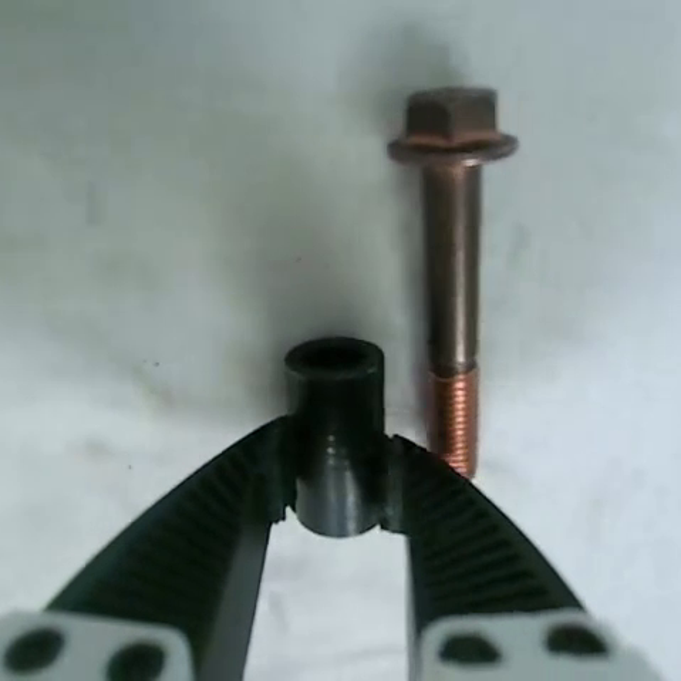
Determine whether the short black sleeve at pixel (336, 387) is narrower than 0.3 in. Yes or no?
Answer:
No.
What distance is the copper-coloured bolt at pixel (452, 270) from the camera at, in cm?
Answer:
13.3 cm.
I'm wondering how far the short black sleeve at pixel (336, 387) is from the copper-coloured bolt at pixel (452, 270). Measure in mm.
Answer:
35 mm.
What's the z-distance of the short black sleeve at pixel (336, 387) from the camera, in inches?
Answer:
4.9 in.
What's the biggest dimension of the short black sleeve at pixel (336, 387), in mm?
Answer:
43 mm.
